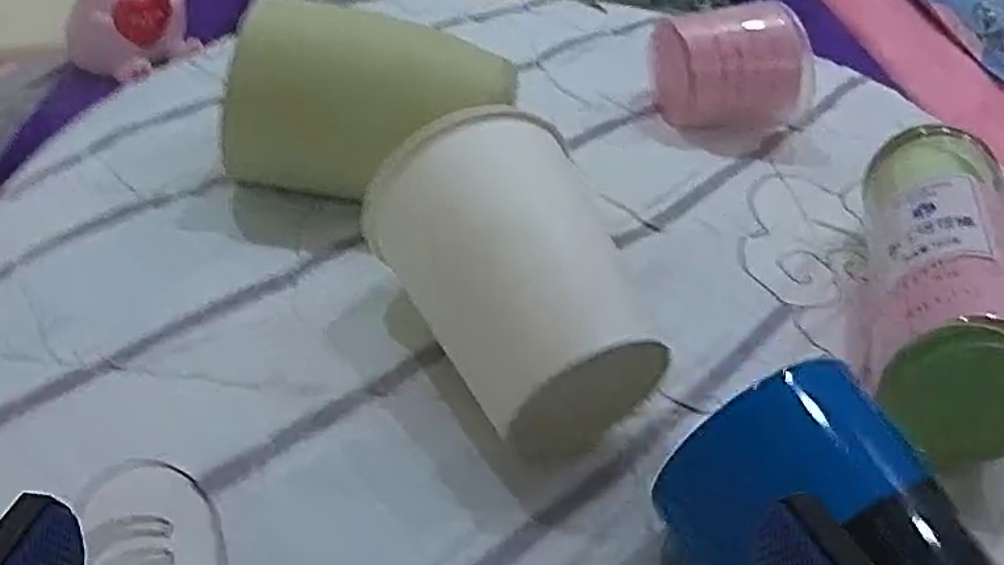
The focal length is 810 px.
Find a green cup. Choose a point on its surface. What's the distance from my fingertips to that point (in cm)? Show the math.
Where the fingertips would meet: at (413, 477), depth ≈ 13.1 cm
Green cup: at (353, 99), depth ≈ 28.5 cm
Forward = object depth − fingertip depth = 28.5 − 13.1 = 15.4 cm
Right of the fingertips ≈ -2.2 cm
Down from the fingertips ≈ -9.4 cm
Distance = √(forward² + right² + down²) = √(15.4² + (-2.2)² + (-9.4)²) = 18.2 cm
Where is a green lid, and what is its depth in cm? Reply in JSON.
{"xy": [969, 393], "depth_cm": 20.6}
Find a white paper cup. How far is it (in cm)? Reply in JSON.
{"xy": [511, 281], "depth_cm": 21.6}
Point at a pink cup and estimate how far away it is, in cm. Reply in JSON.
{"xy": [734, 57], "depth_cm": 35.6}
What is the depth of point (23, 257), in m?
0.284
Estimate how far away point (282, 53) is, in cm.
28.3
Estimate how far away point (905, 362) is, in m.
0.212
